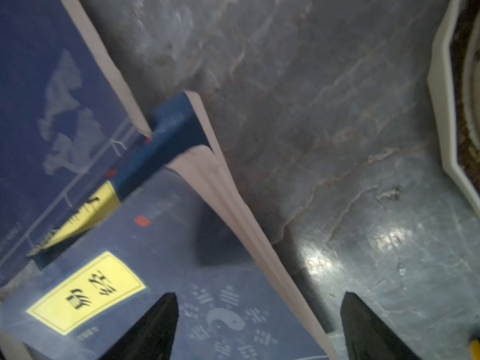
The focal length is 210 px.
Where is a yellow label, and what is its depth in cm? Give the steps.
Pixel: (104, 283)
Edges: (70, 276), (96, 314)
Apparent size = sqrt((96 - 70)^2 + (314 - 276)^2) = 46 px
Physical size: about 3.0 cm
Distance = focal length * physical size / apparent size = 210 * 3.0 / 46 = 13.7 cm
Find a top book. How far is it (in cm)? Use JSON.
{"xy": [47, 116], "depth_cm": 12.4}
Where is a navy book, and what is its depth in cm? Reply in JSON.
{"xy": [163, 247], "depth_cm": 10.9}
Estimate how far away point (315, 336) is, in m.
0.114
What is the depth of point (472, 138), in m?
0.087
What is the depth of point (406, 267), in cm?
11.1
